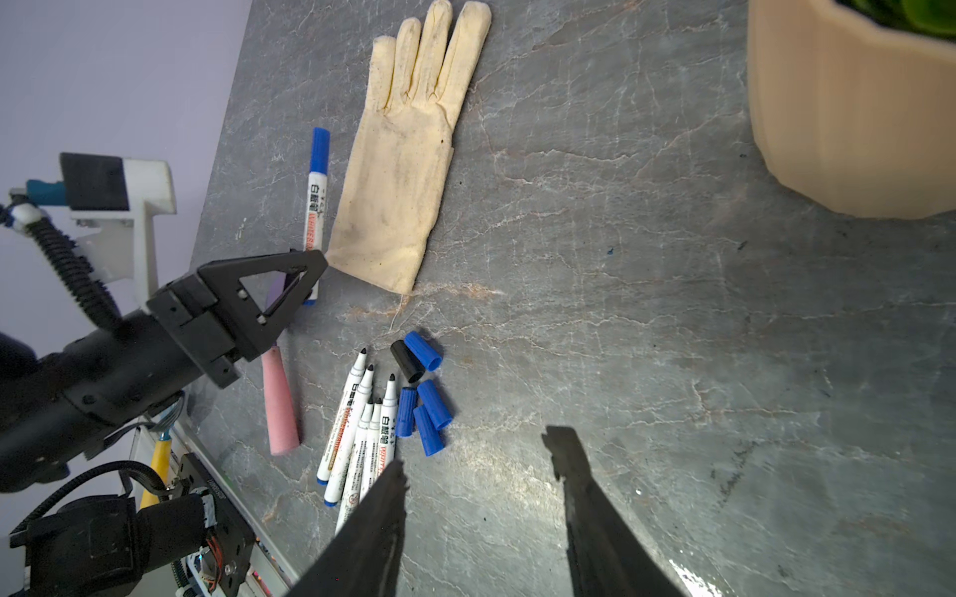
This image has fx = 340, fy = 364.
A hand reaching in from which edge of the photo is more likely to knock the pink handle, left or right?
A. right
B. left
B
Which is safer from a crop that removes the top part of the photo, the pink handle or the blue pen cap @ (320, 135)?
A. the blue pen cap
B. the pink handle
B
